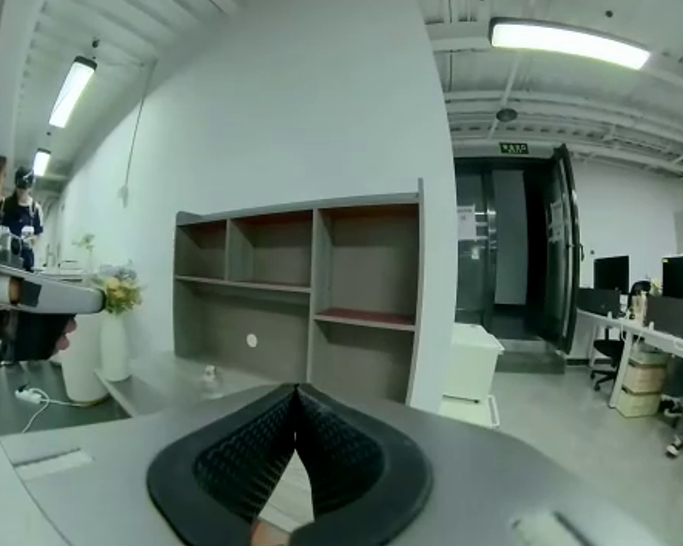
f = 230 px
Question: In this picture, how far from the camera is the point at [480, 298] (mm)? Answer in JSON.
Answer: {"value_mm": 2915}

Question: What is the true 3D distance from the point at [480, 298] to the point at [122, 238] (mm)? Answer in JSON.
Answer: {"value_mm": 3771}

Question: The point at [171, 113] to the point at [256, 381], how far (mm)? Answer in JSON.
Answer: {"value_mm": 1519}

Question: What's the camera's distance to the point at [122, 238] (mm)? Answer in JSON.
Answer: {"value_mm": 1131}

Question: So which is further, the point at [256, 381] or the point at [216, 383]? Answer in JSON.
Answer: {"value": "point at [256, 381]"}

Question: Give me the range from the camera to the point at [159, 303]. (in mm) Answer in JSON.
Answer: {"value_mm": 971}

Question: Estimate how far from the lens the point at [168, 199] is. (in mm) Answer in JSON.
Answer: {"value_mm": 947}

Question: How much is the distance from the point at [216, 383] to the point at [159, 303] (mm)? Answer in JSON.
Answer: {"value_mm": 755}

